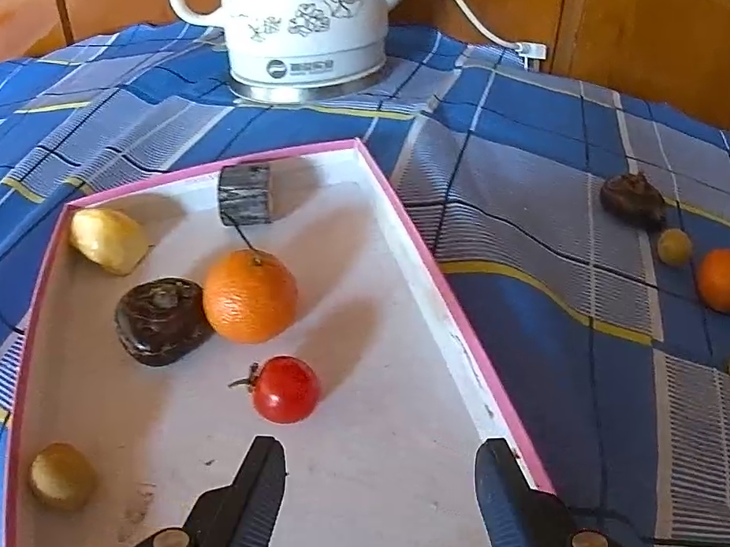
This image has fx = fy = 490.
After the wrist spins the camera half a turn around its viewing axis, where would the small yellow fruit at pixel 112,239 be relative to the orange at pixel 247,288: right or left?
right
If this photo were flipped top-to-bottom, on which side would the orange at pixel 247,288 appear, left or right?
left
